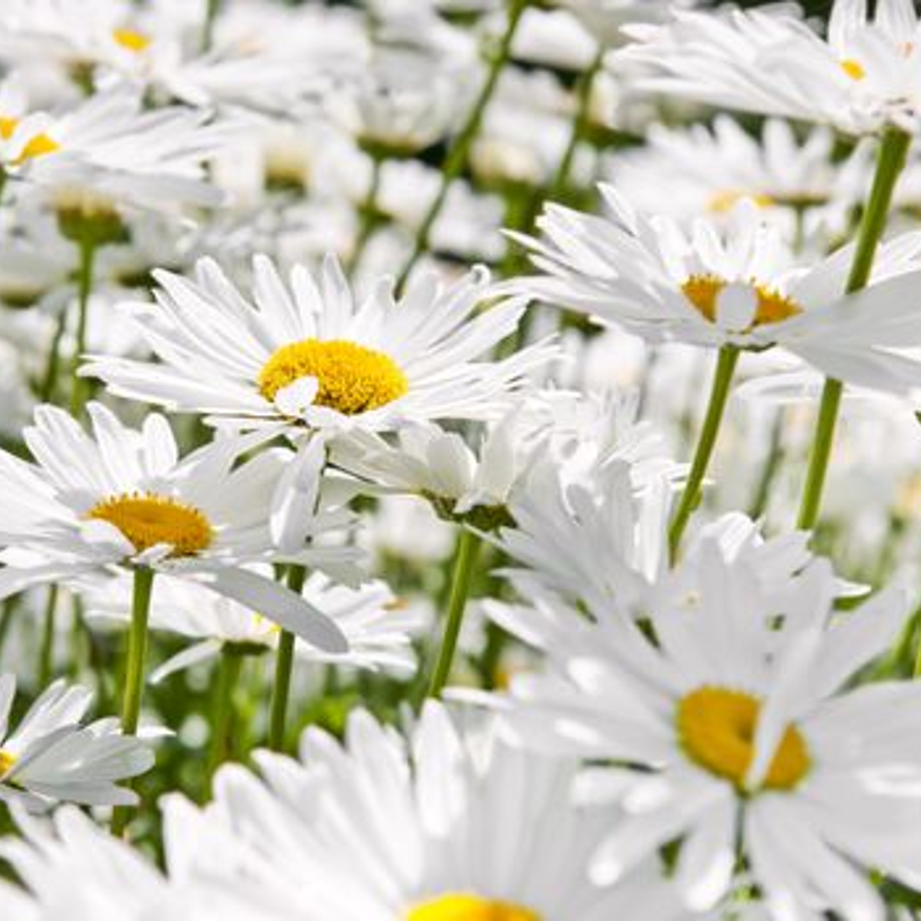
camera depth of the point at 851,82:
22 inches
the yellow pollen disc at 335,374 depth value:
23 inches
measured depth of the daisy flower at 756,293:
22 inches
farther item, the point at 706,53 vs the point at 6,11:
the point at 6,11
